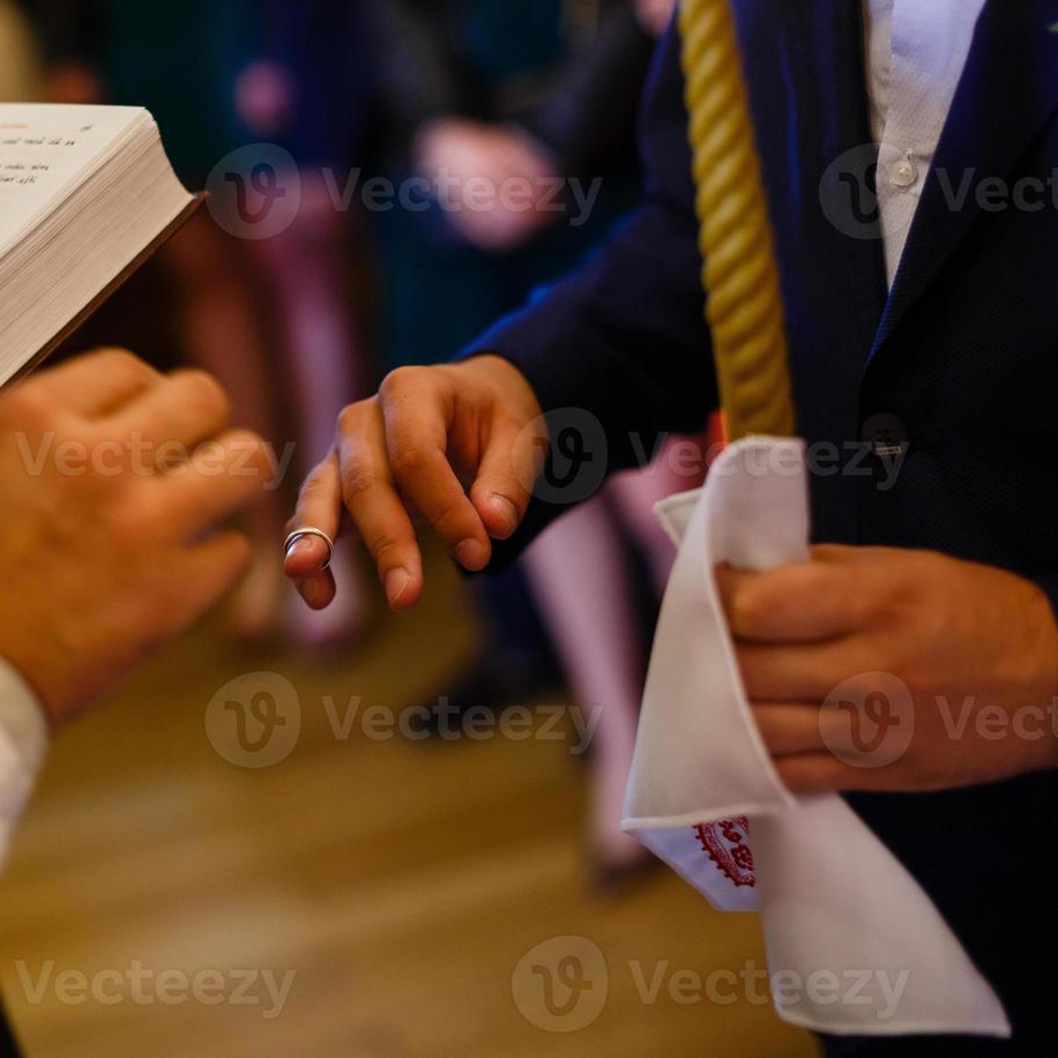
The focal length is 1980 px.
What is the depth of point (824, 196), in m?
0.647
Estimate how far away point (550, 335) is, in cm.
71.5
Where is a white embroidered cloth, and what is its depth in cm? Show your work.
Position in the image: (769, 824)
Endpoints: (668, 504), (871, 1033)
Apparent size = √((871 - 668)² + (1033 - 504)²) = 567 px
Actual size ≈ 16.0 cm
Distance from the camera = focal length × actual size / apparent size = 1980 × 16.0 / 567 = 55.9 cm
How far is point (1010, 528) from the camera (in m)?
0.624
